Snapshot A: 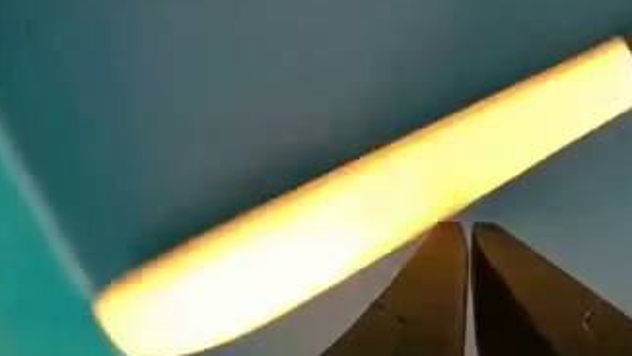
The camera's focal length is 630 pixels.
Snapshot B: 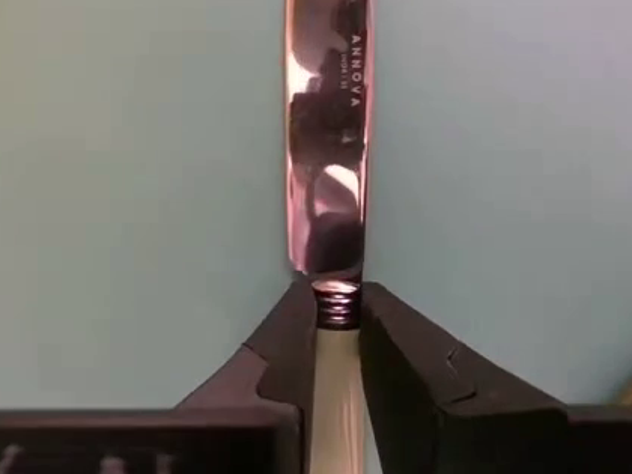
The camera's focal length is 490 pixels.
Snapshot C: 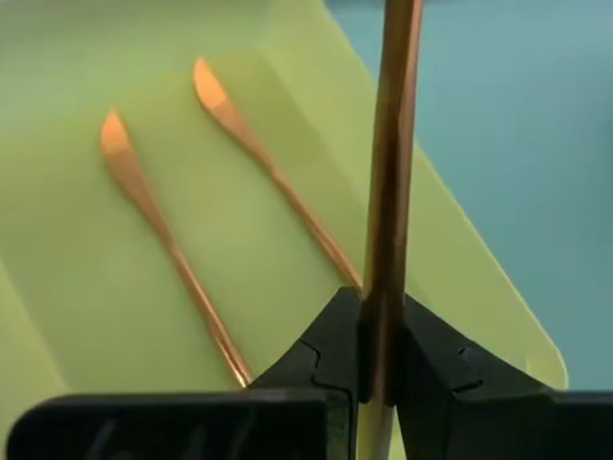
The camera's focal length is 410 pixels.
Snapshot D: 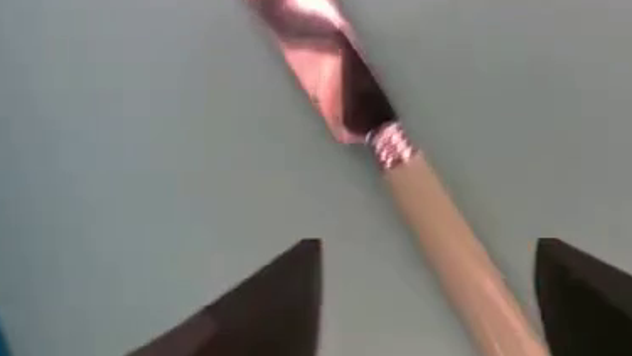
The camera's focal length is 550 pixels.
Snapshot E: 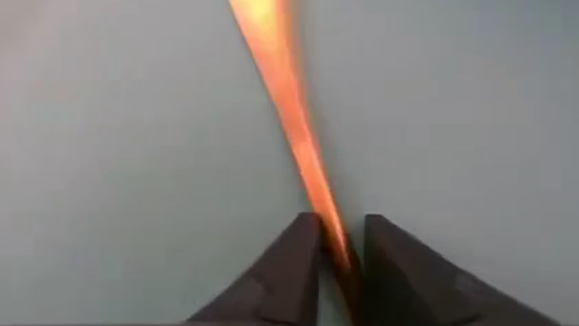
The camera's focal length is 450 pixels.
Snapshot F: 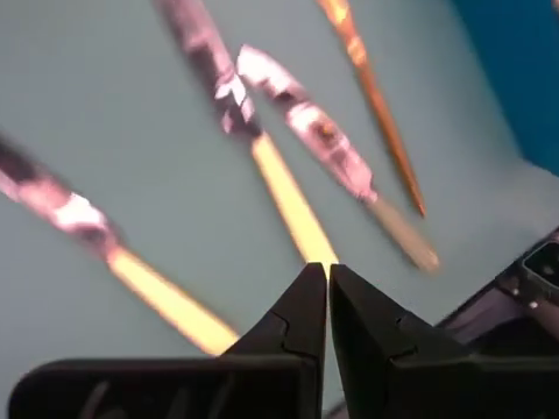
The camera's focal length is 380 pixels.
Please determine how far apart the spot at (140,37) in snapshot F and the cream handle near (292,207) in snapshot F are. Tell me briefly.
Estimated: 124 mm.
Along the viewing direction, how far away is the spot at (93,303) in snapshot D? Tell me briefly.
Estimated at 195 mm.
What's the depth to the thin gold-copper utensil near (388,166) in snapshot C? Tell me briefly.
Estimated at 82 mm.
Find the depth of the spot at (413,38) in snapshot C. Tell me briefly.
Roughly 78 mm.
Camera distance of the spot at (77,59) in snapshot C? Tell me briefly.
210 mm or so.
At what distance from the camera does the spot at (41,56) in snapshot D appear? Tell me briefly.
Somewhere near 168 mm.
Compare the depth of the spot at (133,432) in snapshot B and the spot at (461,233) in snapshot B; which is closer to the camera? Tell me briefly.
The spot at (133,432) in snapshot B is closer.
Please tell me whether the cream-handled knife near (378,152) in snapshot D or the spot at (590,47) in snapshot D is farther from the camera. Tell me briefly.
The cream-handled knife near (378,152) in snapshot D is farther.
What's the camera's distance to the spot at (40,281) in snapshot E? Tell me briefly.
The spot at (40,281) in snapshot E sits about 99 mm away.
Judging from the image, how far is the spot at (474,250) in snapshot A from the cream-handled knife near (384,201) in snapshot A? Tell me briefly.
Around 24 mm.
